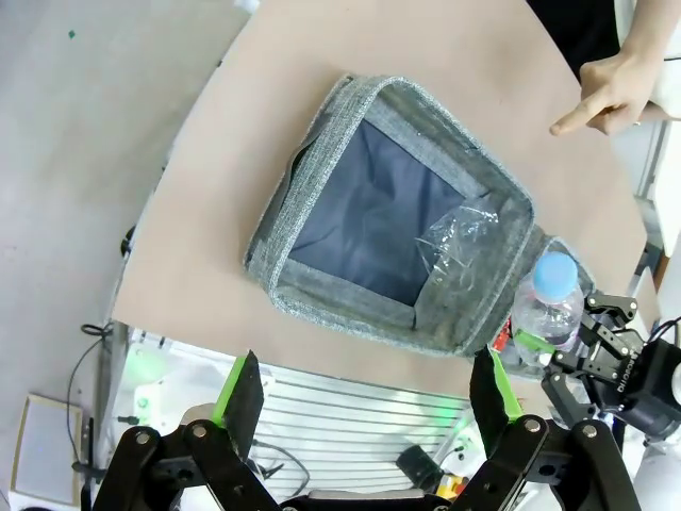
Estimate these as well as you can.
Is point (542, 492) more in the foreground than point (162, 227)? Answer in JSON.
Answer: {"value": false}
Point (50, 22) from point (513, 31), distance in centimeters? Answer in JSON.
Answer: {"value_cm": 116.6}
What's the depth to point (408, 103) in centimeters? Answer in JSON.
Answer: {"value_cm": 34.3}
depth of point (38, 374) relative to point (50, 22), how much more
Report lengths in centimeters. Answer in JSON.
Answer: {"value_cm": 30.0}
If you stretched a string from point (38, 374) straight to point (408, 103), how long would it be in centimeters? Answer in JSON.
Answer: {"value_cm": 141.7}
